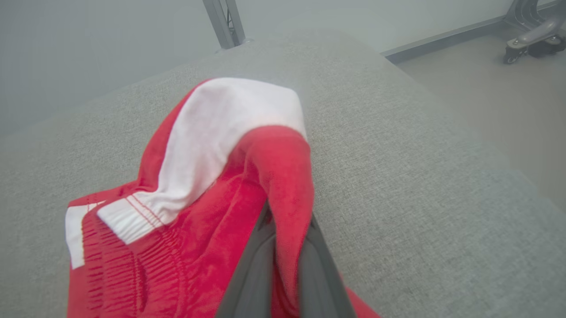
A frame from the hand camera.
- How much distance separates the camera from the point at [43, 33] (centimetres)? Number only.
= 40.7
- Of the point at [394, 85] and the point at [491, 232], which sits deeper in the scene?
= point at [394, 85]
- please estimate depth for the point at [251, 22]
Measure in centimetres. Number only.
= 53.6
